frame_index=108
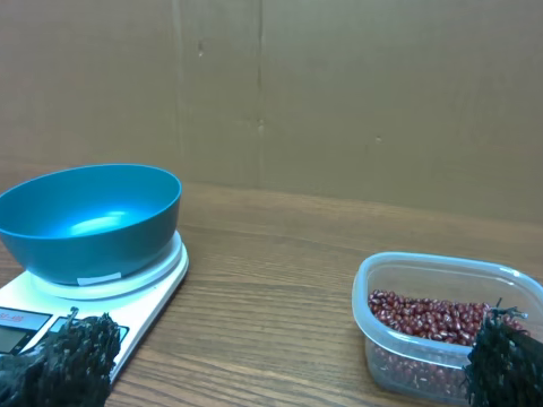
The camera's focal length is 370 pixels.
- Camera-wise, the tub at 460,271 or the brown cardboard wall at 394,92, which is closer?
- The tub.
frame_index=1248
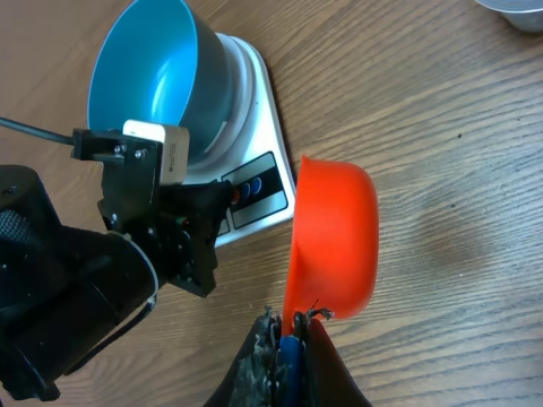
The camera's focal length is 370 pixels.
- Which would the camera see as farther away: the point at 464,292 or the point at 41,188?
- The point at 464,292.
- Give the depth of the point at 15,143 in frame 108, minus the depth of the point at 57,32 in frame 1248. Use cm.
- 10.6 cm.
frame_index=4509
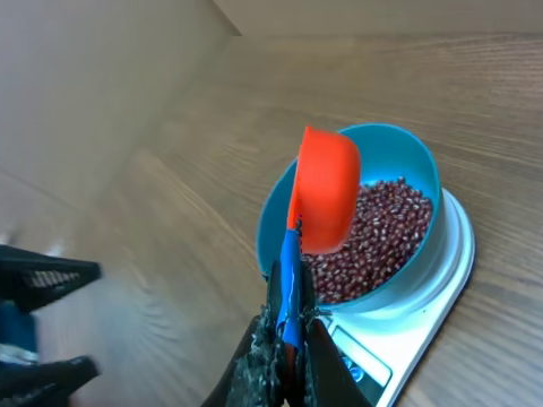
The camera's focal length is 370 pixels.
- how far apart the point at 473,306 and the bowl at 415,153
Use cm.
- 13.4 cm.
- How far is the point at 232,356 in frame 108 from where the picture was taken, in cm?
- 32.2 cm.
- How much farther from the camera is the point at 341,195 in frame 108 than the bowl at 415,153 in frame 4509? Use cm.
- 33.7 cm.
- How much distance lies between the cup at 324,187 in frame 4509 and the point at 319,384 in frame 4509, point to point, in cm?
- 10.8 cm.
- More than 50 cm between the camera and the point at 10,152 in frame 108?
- Yes.
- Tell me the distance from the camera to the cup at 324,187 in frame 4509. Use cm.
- 16.0 cm.
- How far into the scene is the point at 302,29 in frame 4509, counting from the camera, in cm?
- 71.6 cm.
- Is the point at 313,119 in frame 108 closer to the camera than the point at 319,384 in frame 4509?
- No.
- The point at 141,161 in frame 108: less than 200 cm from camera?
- Yes.
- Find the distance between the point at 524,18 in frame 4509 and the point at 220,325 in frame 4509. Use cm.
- 49.4 cm.
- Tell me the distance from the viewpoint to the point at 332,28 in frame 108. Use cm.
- 53.4 cm.
